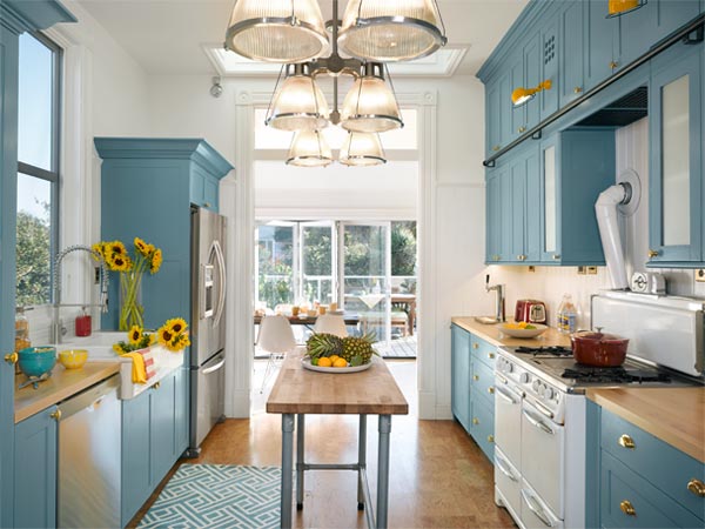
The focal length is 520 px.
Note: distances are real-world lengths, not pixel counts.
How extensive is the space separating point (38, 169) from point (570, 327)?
362 centimetres

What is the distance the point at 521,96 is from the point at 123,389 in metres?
2.84

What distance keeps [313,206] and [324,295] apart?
146 cm

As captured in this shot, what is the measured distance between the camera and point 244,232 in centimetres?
484

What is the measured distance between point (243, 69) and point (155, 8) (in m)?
1.23

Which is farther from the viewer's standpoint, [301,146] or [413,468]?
[413,468]

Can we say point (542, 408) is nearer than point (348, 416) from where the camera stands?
Yes

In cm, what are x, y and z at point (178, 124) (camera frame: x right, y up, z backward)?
(-161, 129, -482)

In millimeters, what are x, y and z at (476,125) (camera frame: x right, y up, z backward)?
(1159, 1301, -4887)

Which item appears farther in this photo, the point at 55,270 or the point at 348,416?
the point at 348,416

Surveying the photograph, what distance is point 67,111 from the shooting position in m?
3.44

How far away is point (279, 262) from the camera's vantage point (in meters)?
8.47

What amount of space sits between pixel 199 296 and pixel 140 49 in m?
2.11

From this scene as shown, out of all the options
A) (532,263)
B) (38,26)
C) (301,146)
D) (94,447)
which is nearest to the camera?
(38,26)

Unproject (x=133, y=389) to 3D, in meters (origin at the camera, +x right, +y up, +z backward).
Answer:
(-1.12, -0.64, -2.68)

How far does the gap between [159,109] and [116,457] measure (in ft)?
10.9

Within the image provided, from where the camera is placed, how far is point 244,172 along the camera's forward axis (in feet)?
15.9

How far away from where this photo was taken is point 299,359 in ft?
9.69

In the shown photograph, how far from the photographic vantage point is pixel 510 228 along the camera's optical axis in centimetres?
414

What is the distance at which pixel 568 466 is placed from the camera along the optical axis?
2.21m

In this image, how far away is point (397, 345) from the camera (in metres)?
8.76

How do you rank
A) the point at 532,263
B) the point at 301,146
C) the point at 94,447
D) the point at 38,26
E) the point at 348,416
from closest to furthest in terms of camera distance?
the point at 38,26
the point at 94,447
the point at 301,146
the point at 532,263
the point at 348,416

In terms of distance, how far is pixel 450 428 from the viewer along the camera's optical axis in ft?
15.2
